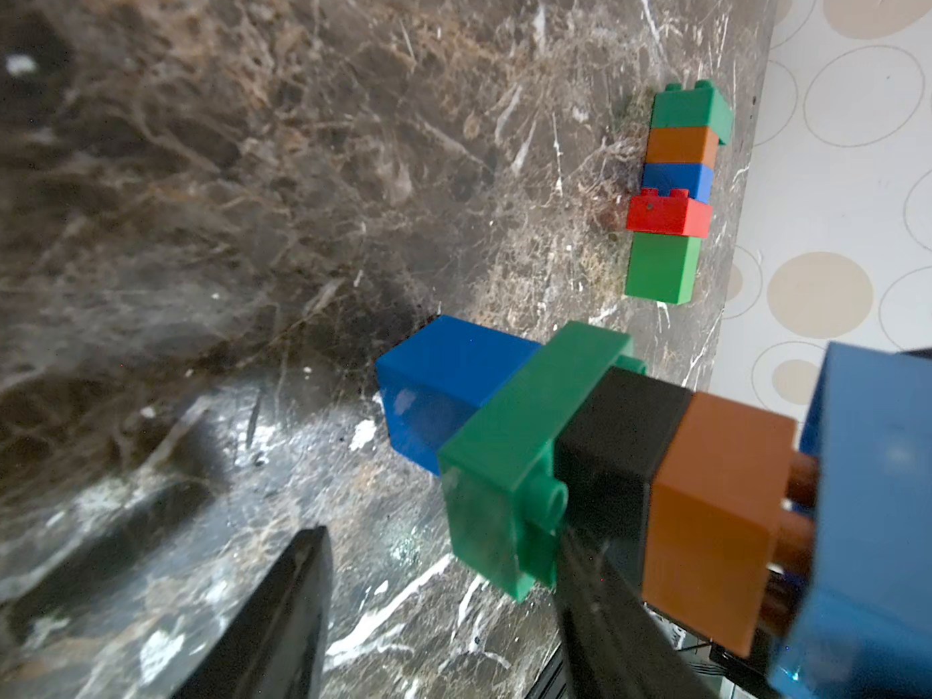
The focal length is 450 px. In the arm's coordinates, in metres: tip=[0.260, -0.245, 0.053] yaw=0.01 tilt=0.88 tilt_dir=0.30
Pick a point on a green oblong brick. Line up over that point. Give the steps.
Green oblong brick: at (505, 493)
Where the gripper would land: (316, 468)
Error right in the picture ≈ 0.005 m
Error up in the picture ≈ 0.017 m (measured parallel to the ground, though from here the point appears below the landing spot)
Picture right, in the arm's axes = (cos(yaw), sin(yaw)) = (cos(0.01), sin(0.01)) = (1.000, 0.010)
Picture up, in the arm's axes = (-sin(yaw), cos(yaw)) = (-0.010, 1.000)
Move = error right * picture right + error up * picture up = 0.005 * (1.000, 0.010) + 0.017 * (-0.010, 1.000) = (0.005, 0.017) m
Goal = tip + move = (0.260, -0.245) + (0.005, 0.017) = (0.265, -0.228) m
Distance to move = sqrt(0.005^2 + 0.017^2) = 0.018 m
Lined up to begin with (within 0.02 m)? 0.018 < 0.02, so yes
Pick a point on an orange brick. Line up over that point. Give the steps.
Orange brick: at (719, 485)
Where the gripper would land: (316, 468)
Error right in the picture ≈ 0.026 m
Error up in the picture ≈ 0.022 m (measured parallel to the ground, though from here the point appears below the landing spot)
Picture right, in the arm's axes = (cos(yaw), sin(yaw)) = (cos(0.01), sin(0.01)) = (1.000, 0.010)
Picture up, in the arm's axes = (-sin(yaw), cos(yaw)) = (-0.010, 1.000)
Move = error right * picture right + error up * picture up = 0.026 * (1.000, 0.010) + 0.022 * (-0.010, 1.000) = (0.026, 0.022) m
Goal = tip + move = (0.260, -0.245) + (0.026, 0.022) = (0.286, -0.223) m
Distance to move = sqrt(0.026^2 + 0.022^2) = 0.034 m
Lined up to begin with (within 0.02 m)? 0.034 >= 0.02, so no
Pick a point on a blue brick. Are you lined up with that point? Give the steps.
Blue brick: at (442, 373)
Where the gripper would land: (316, 468)
Error right in the picture ≈ 0.027 m
Error up in the picture ≈ 0.024 m
Picture right, in the arm's axes = (cos(yaw), sin(yaw)) = (cos(0.01), sin(0.01)) = (1.000, 0.010)
Picture up, in the arm's axes = (-sin(yaw), cos(yaw)) = (-0.010, 1.000)
Move = error right * picture right + error up * picture up = 0.027 * (1.000, 0.010) + 0.024 * (-0.010, 1.000) = (0.027, 0.024) m
Goal = tip + move = (0.260, -0.245) + (0.027, 0.024) = (0.287, -0.221) m
Distance to move = sqrt(0.027^2 + 0.024^2) = 0.036 m
Lined up (within 0.02 m)? 0.036 >= 0.02, so no
